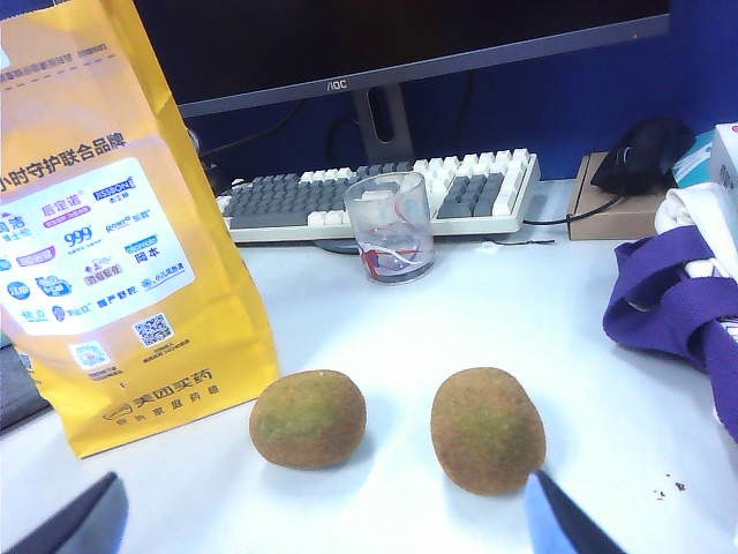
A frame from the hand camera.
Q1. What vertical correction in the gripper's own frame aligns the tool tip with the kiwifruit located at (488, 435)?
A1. Down 12.2 centimetres

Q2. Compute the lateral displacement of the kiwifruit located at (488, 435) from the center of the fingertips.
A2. Right 6.2 centimetres

